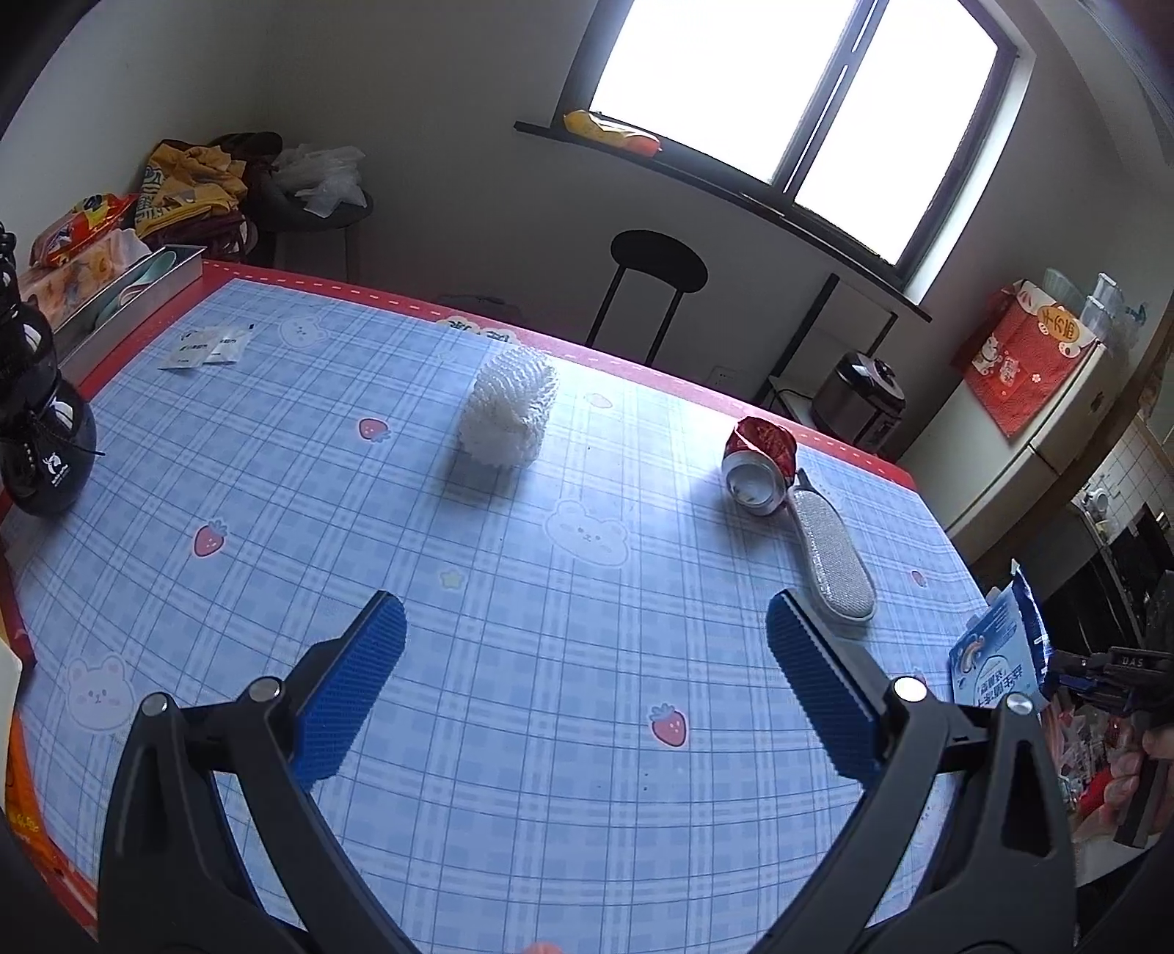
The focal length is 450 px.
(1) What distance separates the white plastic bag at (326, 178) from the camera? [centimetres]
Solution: The camera is 67.4 centimeters from the white plastic bag at (326, 178).
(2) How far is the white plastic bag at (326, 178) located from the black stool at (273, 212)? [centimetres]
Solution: That's roughly 13.2 centimeters.
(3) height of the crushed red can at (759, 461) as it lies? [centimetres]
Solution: It stands 5.8 centimeters high.
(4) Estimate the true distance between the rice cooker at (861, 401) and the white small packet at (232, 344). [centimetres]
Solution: That's roughly 140.3 centimeters.
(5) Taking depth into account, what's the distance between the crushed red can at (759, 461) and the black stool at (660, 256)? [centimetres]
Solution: Best guess: 78.3 centimeters.
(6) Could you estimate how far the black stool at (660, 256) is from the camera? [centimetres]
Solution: Roughly 97.9 centimeters from the viewpoint.
